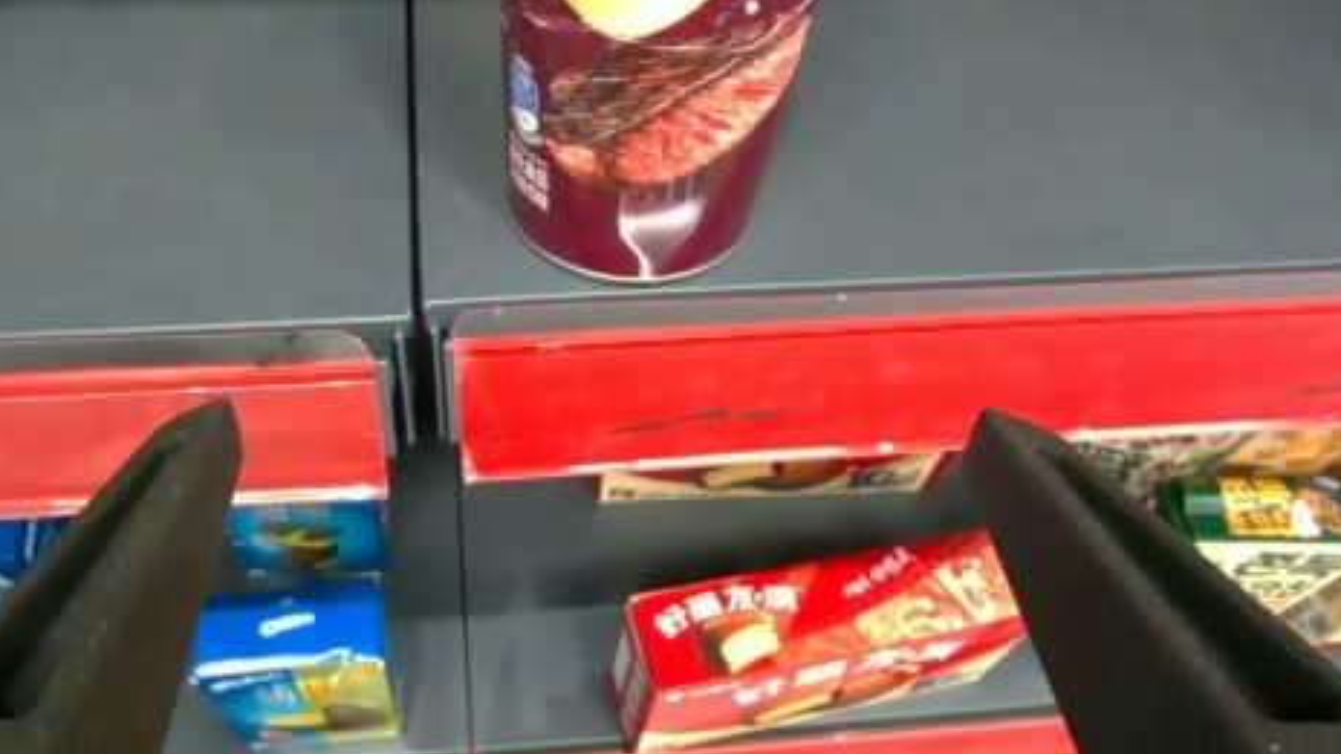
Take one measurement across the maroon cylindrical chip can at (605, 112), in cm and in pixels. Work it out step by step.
Physical span ~ 6.5 cm
Edge pixels: (507, 112), (775, 112)
Apparent span = 775 - 507 = 268 px
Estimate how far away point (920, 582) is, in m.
0.569
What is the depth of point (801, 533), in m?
0.701
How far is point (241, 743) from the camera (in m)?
0.604
